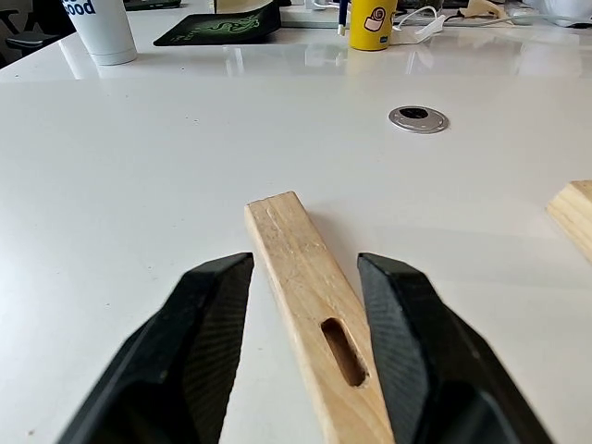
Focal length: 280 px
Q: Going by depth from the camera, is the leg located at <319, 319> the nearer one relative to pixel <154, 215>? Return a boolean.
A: true
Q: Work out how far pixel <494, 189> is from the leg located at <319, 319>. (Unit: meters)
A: Roughly 0.182 m in a straight line.
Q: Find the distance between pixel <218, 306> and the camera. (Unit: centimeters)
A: Roughly 7.0 cm from the viewpoint.
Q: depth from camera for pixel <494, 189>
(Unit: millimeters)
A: About 214 mm.
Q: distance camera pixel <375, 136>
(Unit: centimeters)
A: About 27.2 cm from the camera.
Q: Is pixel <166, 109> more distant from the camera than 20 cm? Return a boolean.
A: true
